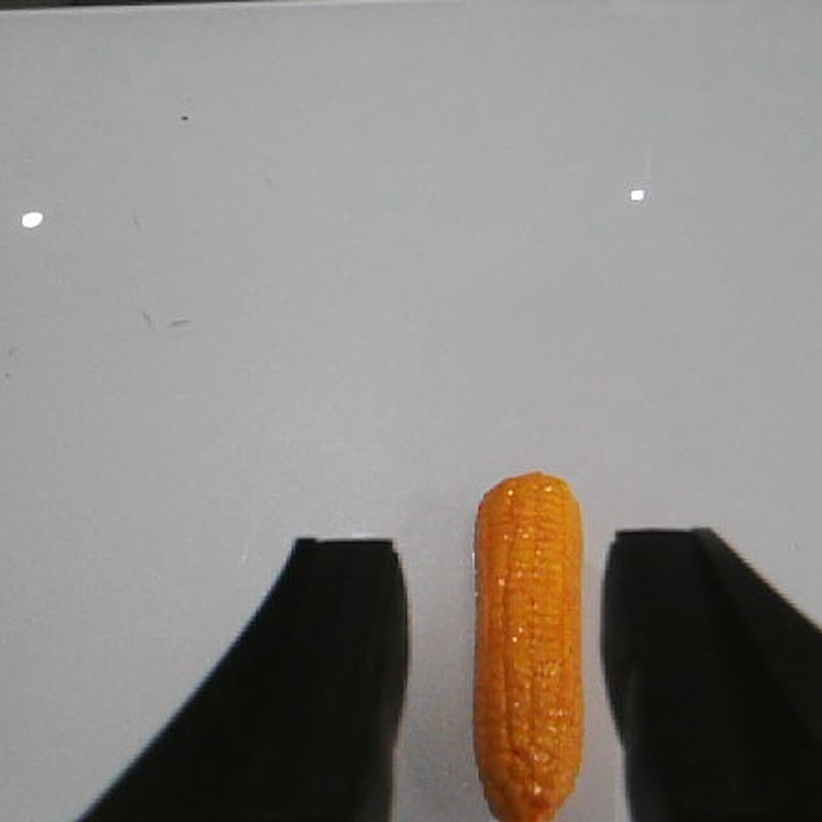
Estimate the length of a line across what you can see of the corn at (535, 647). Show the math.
True span ≈ 3.7 cm
Endpoints: (477, 647), (580, 647)
Apparent span = 580 − 477 = 103 px
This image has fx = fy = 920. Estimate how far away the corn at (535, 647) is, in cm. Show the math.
Distance = focal length × true span / apparent span = 920 × 3.7 / 103 = 33.0 cm
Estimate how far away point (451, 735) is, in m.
0.350
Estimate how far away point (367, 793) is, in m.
0.079
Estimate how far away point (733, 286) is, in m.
0.508
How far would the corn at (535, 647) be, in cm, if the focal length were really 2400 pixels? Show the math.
Distance = focal length × true span / apparent span = 2400 × 3.7 / 103 = 86.2 cm
